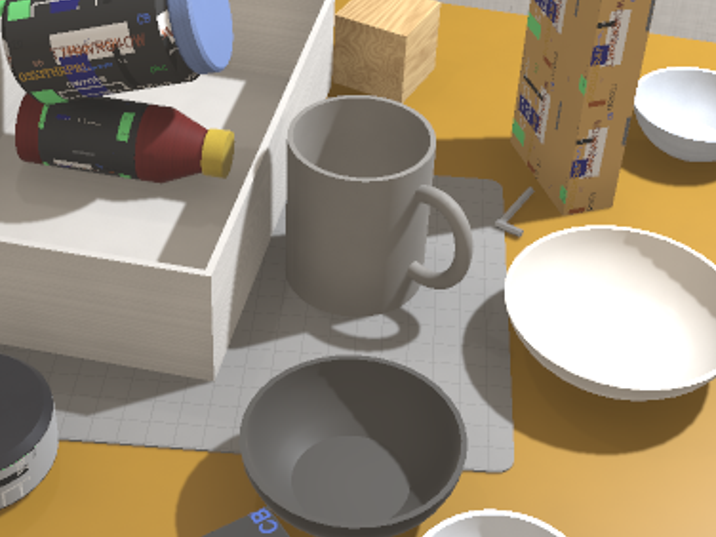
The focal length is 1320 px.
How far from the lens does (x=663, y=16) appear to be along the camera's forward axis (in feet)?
3.97

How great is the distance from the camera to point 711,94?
0.92 meters

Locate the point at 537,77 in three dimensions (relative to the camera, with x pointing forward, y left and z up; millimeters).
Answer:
(834, -114, 121)

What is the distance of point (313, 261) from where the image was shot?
2.428 ft

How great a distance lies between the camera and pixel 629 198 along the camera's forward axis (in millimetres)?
855

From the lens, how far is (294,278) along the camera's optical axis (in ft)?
2.51

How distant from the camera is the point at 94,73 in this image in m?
0.76

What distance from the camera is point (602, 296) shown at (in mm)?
775

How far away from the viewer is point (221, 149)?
2.652 ft

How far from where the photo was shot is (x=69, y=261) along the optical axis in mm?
678

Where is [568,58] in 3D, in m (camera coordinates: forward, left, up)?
(0.788, -0.126, 0.126)

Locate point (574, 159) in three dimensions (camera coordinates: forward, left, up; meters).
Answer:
(0.808, -0.132, 0.067)
